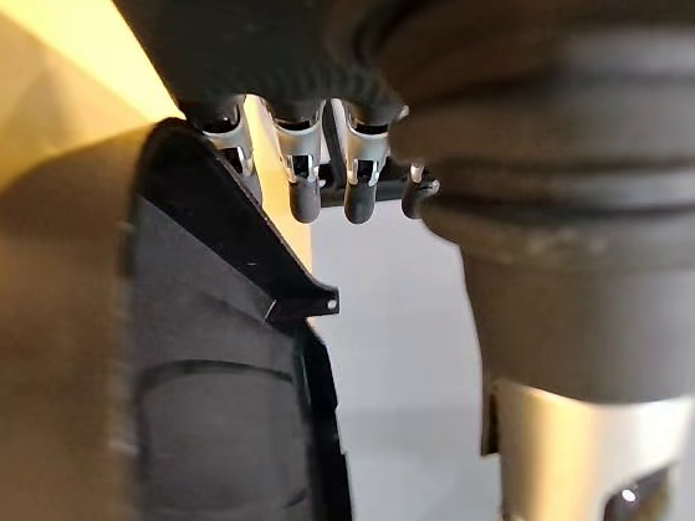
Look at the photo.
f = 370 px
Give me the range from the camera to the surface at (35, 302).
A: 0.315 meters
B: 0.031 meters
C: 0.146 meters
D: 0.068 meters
D
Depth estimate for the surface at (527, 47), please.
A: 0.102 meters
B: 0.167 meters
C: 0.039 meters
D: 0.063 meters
C
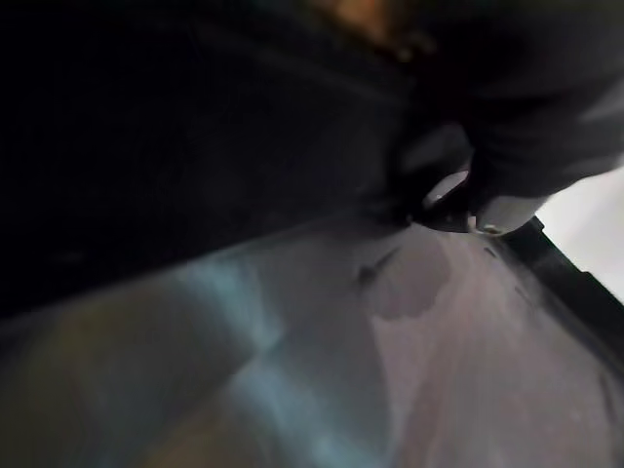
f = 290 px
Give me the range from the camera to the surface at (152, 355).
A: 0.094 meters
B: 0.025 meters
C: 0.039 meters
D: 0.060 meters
C
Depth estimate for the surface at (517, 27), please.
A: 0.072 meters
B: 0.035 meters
B
